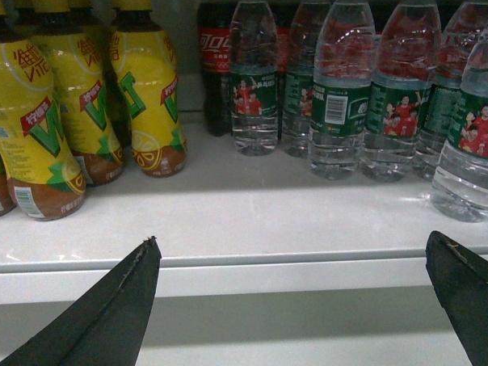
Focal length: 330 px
(1) Compute the x-y correction (end-effector frame, no approach) needed to point the gripper at the red label @ (214,39). In metres, please. Leave out the unit. Count right and up as positive.
Solution: -0.071, +0.011
(2) does the gripper need to shift left to line up with the green label @ (481,127)
Solution: No
(3) gripper pushed 0.16 m where it points... still short of the red label @ (214,39)?
Solution: Yes
